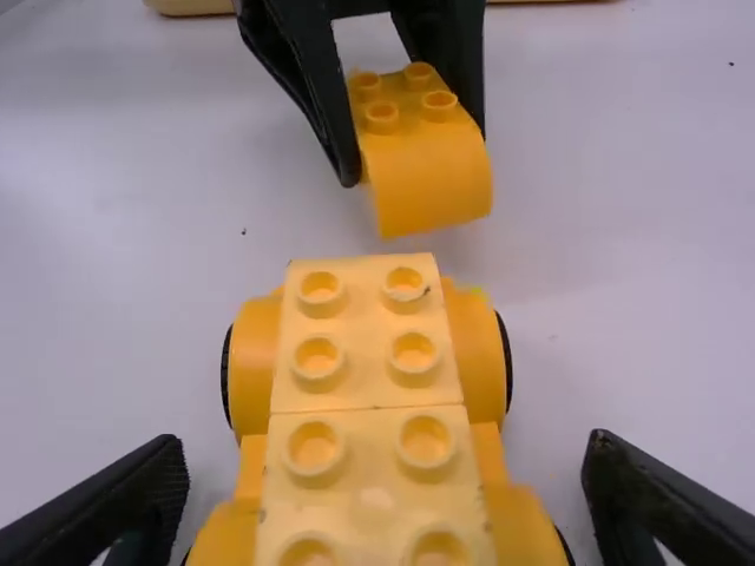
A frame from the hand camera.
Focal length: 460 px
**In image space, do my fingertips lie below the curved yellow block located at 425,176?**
yes

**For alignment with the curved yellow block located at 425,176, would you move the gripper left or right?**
right

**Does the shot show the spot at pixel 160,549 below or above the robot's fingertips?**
below

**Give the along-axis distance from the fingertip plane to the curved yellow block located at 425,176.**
about 0.049 meters

